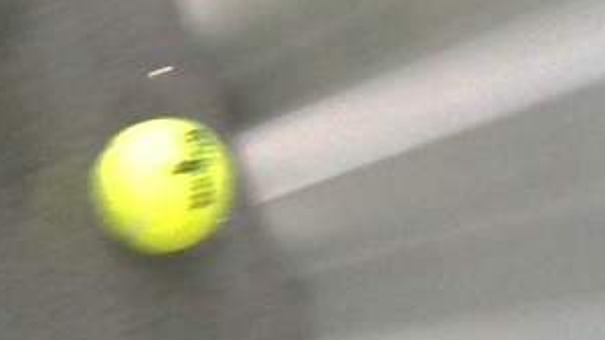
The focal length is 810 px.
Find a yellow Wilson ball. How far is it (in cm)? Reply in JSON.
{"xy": [164, 175], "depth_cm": 41.2}
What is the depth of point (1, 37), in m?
0.446
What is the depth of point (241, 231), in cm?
54.1
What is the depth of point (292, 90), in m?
0.549
